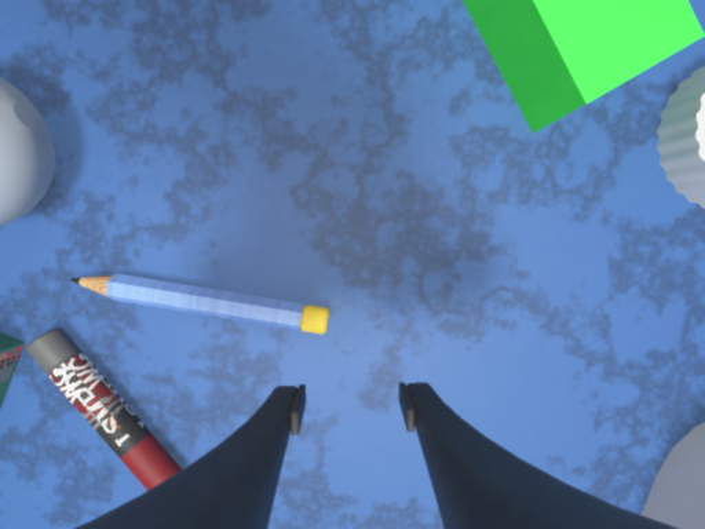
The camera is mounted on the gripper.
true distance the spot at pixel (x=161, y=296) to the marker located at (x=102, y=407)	0.047 metres.
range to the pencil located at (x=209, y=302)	0.148 metres.
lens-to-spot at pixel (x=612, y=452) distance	0.162 metres.
